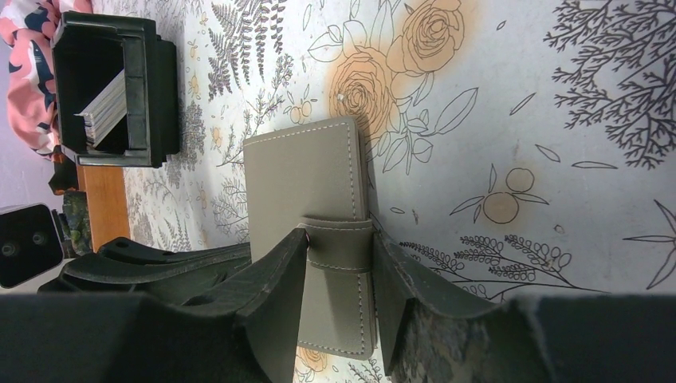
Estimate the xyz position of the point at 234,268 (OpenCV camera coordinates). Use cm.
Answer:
(-6.3, 4.3, 20.3)

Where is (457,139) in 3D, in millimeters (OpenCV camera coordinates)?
(41, -20, 122)

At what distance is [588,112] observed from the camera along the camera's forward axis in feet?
0.30

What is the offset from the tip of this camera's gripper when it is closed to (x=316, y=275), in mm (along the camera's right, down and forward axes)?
(-11, 18, 8)

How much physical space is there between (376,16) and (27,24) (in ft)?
2.26

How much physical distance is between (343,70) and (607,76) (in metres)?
0.10

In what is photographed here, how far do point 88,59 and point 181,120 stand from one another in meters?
0.16

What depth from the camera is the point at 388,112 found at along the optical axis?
14.3 centimetres

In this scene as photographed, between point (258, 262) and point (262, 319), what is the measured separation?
3.7cm

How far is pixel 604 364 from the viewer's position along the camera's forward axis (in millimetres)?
29

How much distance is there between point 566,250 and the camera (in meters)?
0.10

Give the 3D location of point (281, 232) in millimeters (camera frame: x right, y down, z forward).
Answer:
(-31, 19, 175)

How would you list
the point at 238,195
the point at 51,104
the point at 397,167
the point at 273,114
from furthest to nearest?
the point at 51,104 → the point at 238,195 → the point at 273,114 → the point at 397,167

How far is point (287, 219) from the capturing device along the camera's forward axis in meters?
0.17

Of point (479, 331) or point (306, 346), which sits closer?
point (479, 331)

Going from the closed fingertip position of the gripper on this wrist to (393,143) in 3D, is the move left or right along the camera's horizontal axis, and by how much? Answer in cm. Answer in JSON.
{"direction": "right", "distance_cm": 2.2}

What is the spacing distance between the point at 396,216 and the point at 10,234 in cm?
22.1

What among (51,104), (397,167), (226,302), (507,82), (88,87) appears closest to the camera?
(226,302)

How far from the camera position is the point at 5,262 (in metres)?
0.19

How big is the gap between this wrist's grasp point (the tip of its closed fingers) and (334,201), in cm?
1.6

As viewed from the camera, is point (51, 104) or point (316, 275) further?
point (51, 104)

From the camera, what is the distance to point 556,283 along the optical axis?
10.3 cm

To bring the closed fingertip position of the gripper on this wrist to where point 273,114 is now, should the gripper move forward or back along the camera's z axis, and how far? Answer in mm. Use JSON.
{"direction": "forward", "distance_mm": 57}

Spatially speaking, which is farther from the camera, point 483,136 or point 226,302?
point 483,136

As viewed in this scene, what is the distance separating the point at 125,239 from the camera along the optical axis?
0.23 metres

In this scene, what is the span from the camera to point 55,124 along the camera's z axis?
619 millimetres

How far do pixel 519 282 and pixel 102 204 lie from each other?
56.9 centimetres
